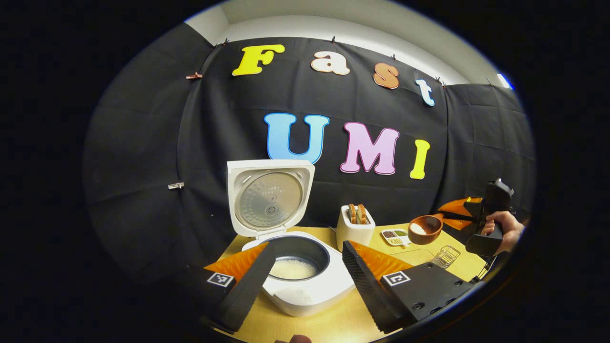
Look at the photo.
the white rice cooker seen at (305, 286) z-depth (cm): 24
camera-to-spot at (320, 267) distance (cm): 38
true distance the spot at (195, 121) to the white rice cooker seen at (305, 286) (cm): 97
the spot at (425, 180) distance from lens (cm): 84
